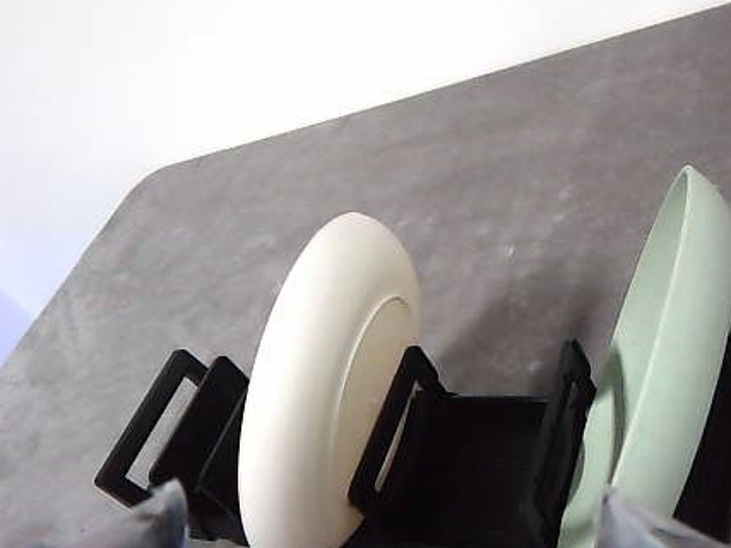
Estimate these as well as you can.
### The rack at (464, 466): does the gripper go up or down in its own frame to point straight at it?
Down.

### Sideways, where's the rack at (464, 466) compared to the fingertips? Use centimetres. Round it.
Right 4cm.

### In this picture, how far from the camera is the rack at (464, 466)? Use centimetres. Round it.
Approximately 48cm.

